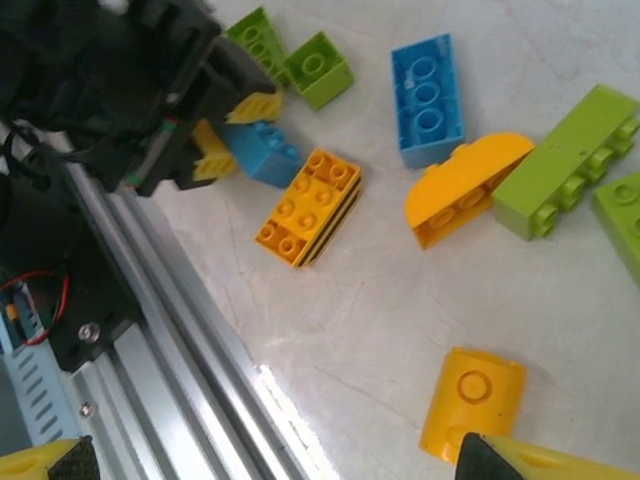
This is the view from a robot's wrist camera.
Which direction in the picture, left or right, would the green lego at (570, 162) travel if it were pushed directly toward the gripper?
Left.

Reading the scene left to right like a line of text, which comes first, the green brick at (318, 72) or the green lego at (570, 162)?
The green brick.

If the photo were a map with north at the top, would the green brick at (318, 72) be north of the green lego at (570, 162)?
Yes.

